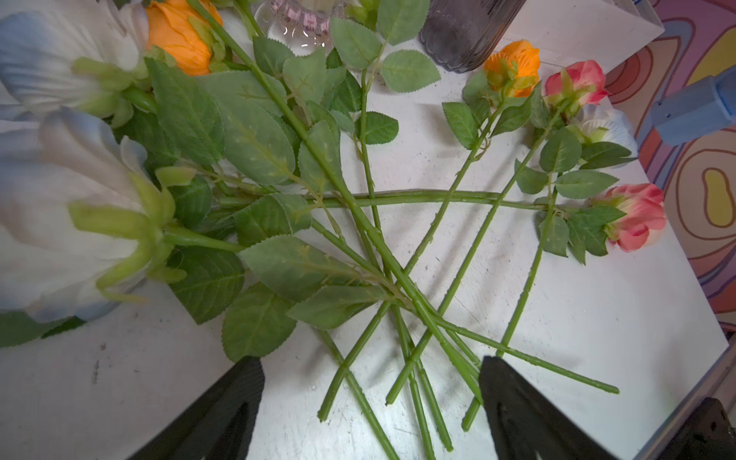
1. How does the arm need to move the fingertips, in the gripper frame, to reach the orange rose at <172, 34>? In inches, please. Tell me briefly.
Move the gripper 4.6 inches to the left, 4.5 inches up and 4.8 inches forward.
